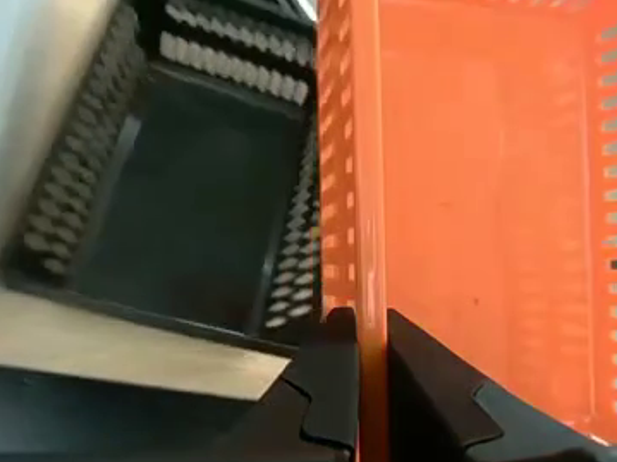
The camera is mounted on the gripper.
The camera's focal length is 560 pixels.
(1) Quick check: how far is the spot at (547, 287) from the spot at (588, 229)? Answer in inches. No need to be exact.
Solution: 1 inch
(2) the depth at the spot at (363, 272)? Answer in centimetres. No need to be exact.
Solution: 9 centimetres
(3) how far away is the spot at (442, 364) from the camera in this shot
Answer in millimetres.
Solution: 79 millimetres
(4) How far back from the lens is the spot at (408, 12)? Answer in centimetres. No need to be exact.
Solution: 19 centimetres
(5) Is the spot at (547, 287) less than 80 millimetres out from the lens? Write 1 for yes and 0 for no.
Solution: 0
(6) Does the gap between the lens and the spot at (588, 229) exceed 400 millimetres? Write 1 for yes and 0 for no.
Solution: 0
